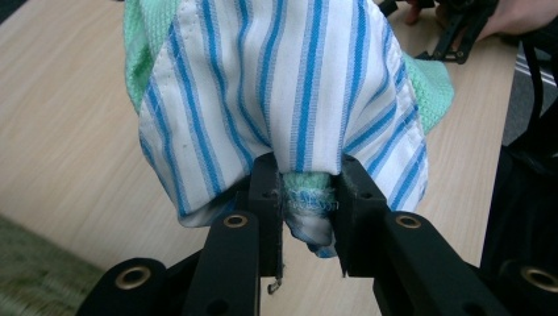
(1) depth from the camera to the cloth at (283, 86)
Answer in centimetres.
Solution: 8.4 cm.
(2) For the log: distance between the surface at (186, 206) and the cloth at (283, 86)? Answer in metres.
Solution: 0.052 m.
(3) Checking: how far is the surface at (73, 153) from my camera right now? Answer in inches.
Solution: 11.5 in.
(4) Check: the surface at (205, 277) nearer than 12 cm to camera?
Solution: Yes.
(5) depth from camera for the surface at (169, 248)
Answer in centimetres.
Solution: 26.8 cm.
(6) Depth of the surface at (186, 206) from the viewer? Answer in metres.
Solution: 0.097 m.
